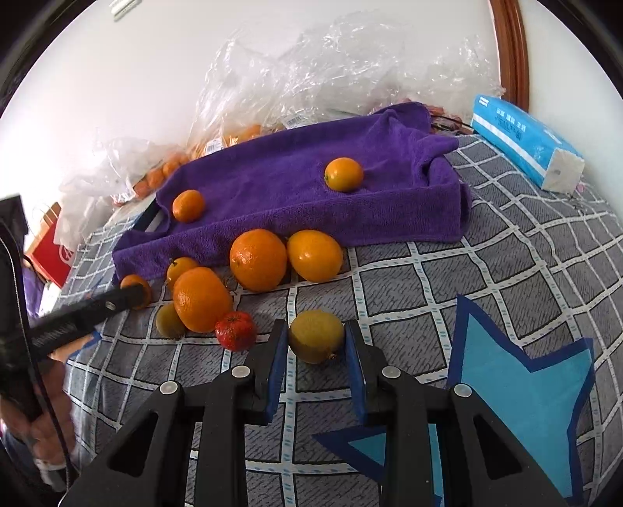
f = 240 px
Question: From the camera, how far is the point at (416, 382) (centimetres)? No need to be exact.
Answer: 7 centimetres

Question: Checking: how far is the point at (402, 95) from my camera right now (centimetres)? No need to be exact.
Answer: 28 centimetres

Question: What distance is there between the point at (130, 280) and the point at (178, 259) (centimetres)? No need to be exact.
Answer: 7 centimetres

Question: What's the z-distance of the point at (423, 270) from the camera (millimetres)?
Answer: 144 millimetres

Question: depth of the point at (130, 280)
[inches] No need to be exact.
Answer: 7 inches

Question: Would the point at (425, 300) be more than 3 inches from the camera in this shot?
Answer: yep

